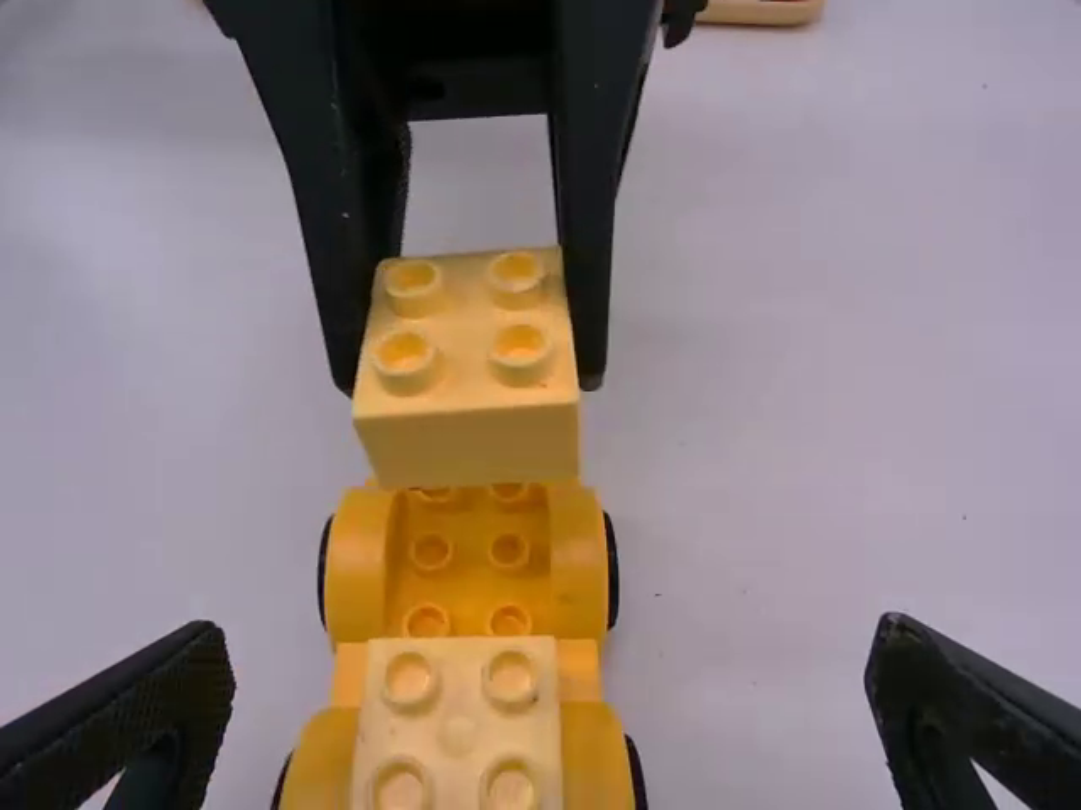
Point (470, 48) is 9.7 cm above the table.
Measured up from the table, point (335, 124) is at 10.1 cm.
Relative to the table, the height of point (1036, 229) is 0.0 cm.
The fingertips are 5.4 cm off the table.
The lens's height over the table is 14.9 cm.
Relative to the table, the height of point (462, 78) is 9.1 cm.
